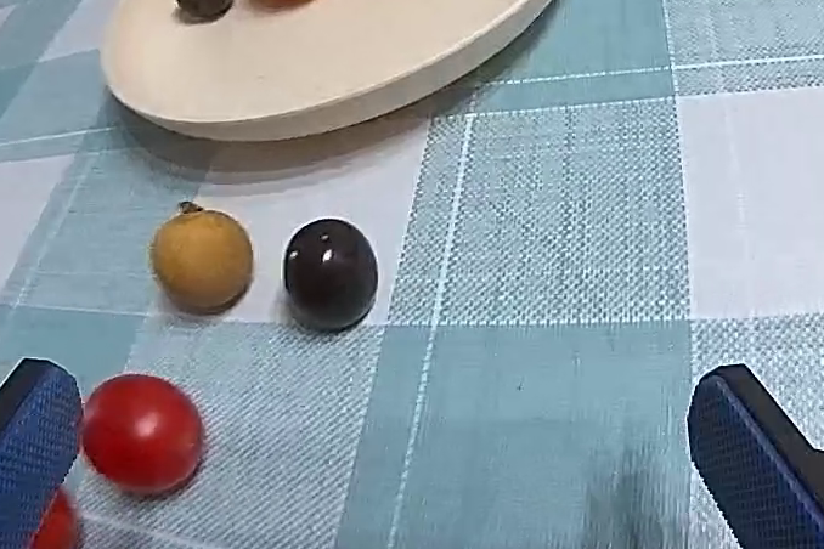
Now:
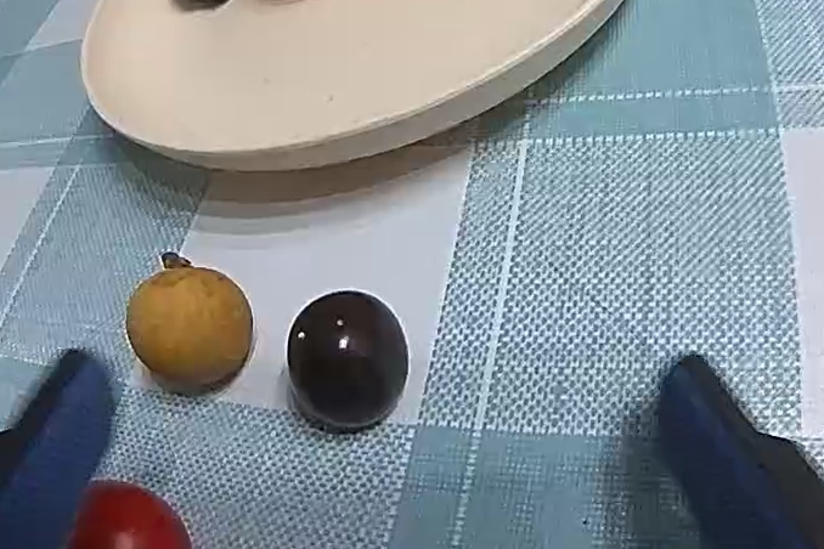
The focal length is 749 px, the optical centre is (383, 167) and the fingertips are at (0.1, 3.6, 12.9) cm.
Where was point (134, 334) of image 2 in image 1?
[158, 261]
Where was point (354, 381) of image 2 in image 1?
[338, 283]
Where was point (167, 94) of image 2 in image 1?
[178, 83]
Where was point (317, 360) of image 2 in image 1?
[308, 269]
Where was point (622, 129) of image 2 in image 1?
[549, 102]
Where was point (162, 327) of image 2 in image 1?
[181, 251]
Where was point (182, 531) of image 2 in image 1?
[197, 415]
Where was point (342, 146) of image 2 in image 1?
[325, 115]
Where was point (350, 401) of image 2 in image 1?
[335, 301]
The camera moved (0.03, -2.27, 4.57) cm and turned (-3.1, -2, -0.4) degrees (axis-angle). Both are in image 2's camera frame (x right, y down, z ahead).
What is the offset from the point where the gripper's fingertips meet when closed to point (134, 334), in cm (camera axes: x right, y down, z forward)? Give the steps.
Match in image 1: (158, 261)
Lens distortion: large, but it has little effect on this depth
Without the rotation = (158, 261) rotated by (3.1, 2, 0.4) degrees = (187, 218)
Disparity in y = 218 - 334 = -116 px
Pixels from centre = 218 - 167 = 51 px
Depth = (focal length · move down - pixels from centre · move ahead) / disparity = (749 · (-2.27) - 51 · 4.57) / (-116) = (-1700.23 - 233.07) / (-116) = -1933.3 / (-116) = 16.7 cm
Right of the camera ≈ -5.9 cm
Down from the camera ≈ 3.9 cm
From the fingertips = (right, down, depth) - fingertips = (-5.9, 3.9, 16.7) - (0.1, 3.6, 12.9) = (-6.0, 0.3, 3.8) cm
If I closed now, would that point be between the fingertips? no
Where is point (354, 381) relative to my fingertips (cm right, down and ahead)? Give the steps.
Match in image 1: (338, 283)
Lens distortion: small
Without the rotation = (338, 283) rotated by (3.1, 2, 0.4) degrees = (364, 241)
Disparity in y = 241 - 381 = -140 px
Pixels from centre = 241 - 167 = 74 px
Depth = (focal length · move down - pixels from centre · move ahead) / disparity = (749 · (-2.27) - 74 · 4.57) / (-140) = (-1700.23 - 338.18) / (-140) = -2038.41 / (-140) = 14.6 cm
Right of the camera = (x - centre x) · depth / focal length = (354 - 383) · 14.6 / 749 = -0.6 cm
Down from the camera = (y - centre y) · depth / focal length = (381 - 167) · 14.6 / 749 = 4.2 cm
From the fingertips = (right, down, depth) - fingertips = (-0.6, 4.2, 14.6) - (0.1, 3.6, 12.9) = (-0.7, 0.6, 1.7) cm
If I closed now, would that point be between the fingertips? maybe
